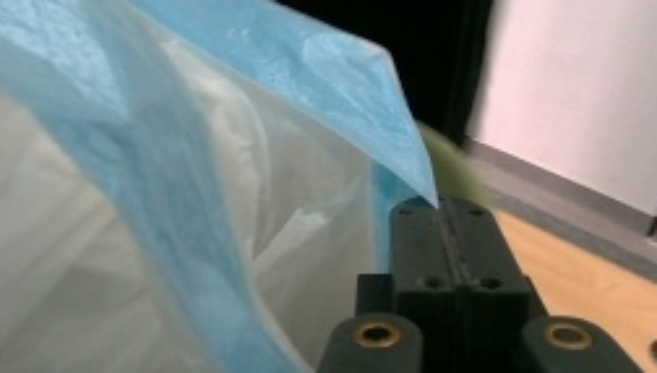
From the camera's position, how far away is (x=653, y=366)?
0.398m

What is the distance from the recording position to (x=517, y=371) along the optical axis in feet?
0.229

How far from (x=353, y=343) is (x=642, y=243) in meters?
1.873

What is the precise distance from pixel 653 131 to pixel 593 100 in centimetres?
20.2

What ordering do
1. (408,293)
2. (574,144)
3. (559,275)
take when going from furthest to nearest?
(574,144), (559,275), (408,293)

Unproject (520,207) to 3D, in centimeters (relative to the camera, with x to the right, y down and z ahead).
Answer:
(64.2, 7.0, 183.9)

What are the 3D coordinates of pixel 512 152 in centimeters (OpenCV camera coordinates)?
(65.4, -12.0, 196.1)

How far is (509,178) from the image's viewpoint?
1974 millimetres

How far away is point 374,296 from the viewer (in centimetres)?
9.0

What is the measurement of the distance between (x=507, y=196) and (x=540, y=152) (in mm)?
191

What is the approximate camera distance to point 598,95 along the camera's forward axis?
1.691 meters

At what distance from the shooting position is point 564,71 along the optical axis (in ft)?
5.711

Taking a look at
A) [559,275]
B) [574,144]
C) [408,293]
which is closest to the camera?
[408,293]

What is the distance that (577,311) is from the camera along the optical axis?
45.0 cm

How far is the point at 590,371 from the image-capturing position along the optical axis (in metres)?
0.060

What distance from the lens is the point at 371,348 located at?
67 millimetres

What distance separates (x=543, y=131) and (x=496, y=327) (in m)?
1.926

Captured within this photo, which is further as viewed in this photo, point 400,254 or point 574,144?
point 574,144

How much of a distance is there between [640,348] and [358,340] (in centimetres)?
43.3

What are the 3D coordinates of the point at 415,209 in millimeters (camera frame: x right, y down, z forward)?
(19, 5, 122)

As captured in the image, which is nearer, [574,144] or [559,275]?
[559,275]

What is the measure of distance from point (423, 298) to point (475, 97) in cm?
200.6
